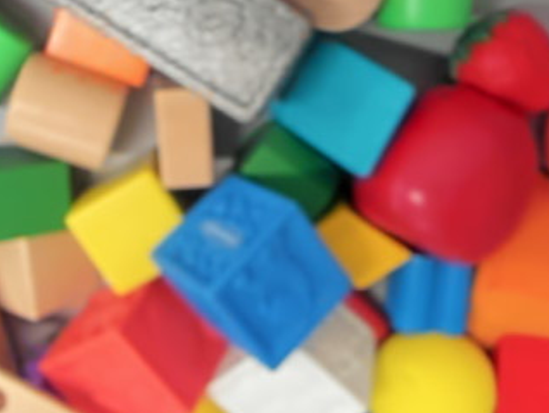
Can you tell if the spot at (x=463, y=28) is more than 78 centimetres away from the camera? no
